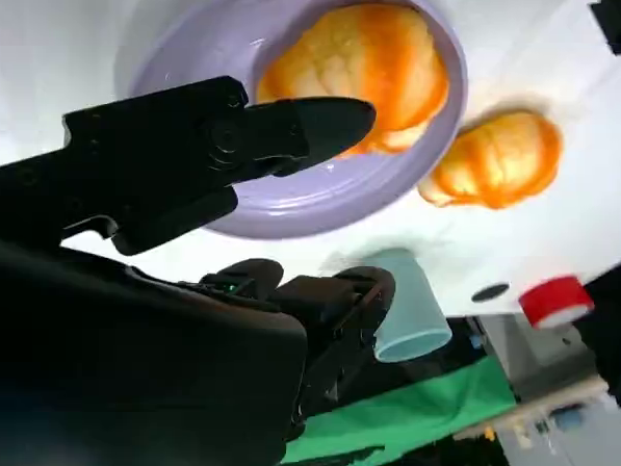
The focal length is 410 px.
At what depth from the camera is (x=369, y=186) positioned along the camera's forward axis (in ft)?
0.99

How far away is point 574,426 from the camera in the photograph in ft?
6.30

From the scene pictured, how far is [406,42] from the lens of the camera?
0.18m

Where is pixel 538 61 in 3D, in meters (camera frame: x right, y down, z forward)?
(0.144, -0.108, 0.253)

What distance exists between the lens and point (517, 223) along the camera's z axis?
42.7cm

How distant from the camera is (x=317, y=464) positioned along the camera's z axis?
94.8cm

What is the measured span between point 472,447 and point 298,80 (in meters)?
2.74

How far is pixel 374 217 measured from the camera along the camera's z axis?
1.182 ft

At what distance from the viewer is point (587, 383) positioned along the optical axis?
1.58 meters

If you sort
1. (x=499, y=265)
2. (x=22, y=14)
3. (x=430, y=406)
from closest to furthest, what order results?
(x=22, y=14), (x=499, y=265), (x=430, y=406)

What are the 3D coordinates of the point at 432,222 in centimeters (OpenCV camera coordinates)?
(11.6, -1.0, 38.7)

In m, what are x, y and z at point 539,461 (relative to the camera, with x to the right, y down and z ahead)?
(1.182, 1.183, 2.071)

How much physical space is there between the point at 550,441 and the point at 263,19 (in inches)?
98.19

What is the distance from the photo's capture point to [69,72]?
19.8 centimetres

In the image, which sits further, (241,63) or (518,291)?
(518,291)

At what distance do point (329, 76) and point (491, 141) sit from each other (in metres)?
0.14

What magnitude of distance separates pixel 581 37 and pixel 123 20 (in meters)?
0.26

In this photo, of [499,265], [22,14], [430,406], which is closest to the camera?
[22,14]

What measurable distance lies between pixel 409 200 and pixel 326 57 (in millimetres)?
192

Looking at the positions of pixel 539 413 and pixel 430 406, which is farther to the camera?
pixel 539 413

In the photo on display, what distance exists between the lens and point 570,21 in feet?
0.77

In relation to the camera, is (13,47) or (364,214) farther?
(364,214)

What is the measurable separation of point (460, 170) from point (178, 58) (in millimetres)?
195
